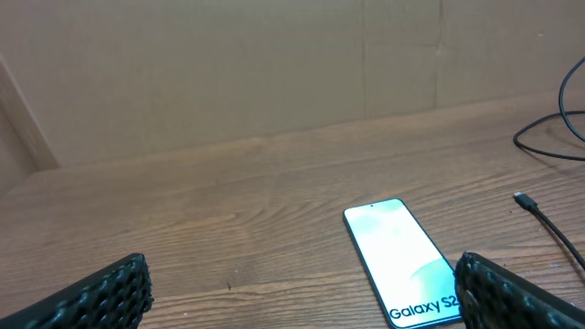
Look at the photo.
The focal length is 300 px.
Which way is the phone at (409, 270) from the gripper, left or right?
Right!
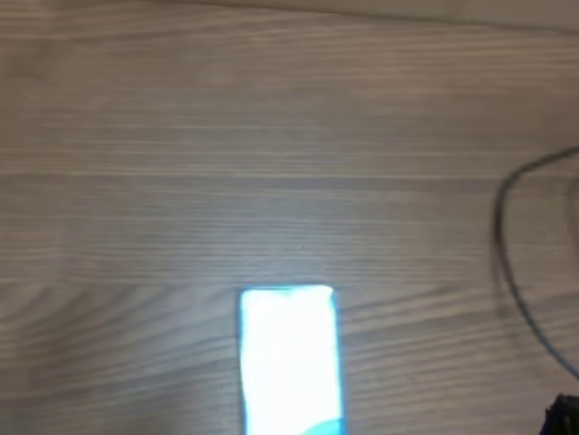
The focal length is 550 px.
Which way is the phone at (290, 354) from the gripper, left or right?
Right!
